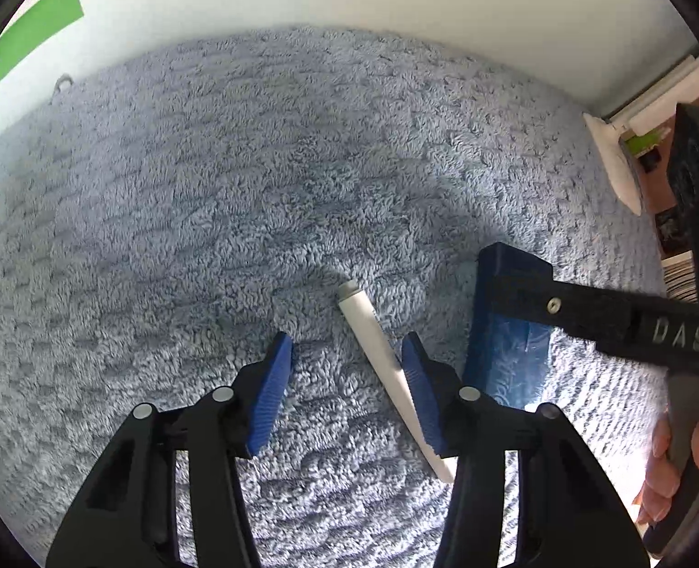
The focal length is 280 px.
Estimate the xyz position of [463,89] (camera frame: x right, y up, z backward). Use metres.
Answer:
(0.113, 0.190, -0.211)

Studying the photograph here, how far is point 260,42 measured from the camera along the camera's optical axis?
165 millimetres

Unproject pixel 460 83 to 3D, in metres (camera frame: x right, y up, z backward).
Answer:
(0.111, 0.198, -0.211)

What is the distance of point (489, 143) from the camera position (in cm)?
20.6

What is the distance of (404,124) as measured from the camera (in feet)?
0.606

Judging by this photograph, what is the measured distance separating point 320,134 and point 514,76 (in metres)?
0.307

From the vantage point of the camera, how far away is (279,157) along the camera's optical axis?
159mm

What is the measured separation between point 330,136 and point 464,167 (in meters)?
0.105

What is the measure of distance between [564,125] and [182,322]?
0.480 meters

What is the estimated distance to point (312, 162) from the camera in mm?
164

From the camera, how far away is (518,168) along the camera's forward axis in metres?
0.209

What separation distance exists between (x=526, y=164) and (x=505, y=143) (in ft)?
0.096

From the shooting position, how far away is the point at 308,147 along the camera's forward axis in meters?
0.164

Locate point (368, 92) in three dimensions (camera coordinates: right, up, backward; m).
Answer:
(0.015, 0.148, -0.181)

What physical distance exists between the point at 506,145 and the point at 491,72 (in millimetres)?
125

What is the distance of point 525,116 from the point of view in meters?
0.233

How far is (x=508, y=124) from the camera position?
0.220 m

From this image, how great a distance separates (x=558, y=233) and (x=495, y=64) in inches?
9.20
